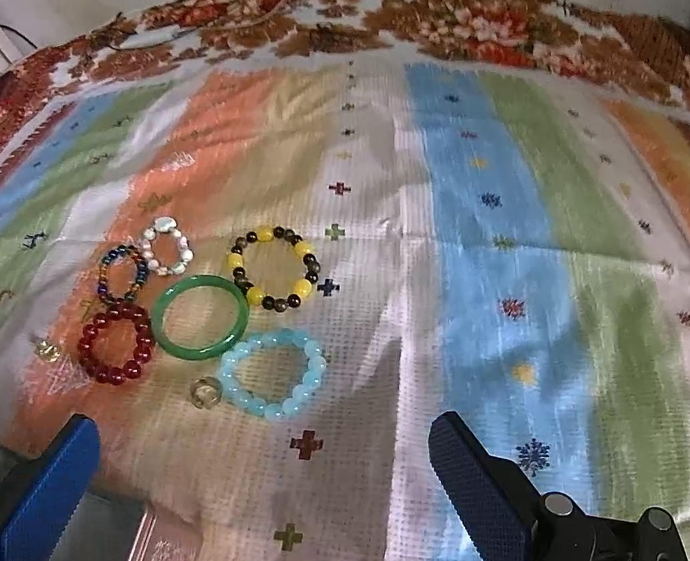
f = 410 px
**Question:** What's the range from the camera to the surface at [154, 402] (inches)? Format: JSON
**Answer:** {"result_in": 10}

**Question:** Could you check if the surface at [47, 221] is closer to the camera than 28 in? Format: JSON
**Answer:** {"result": true}

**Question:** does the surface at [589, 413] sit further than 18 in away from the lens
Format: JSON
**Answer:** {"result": false}

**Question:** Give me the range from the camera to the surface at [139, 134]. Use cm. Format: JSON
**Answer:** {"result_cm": 49}

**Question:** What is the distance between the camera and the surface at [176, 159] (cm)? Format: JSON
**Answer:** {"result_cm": 44}

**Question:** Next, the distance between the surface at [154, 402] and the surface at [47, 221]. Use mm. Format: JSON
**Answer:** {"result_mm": 298}

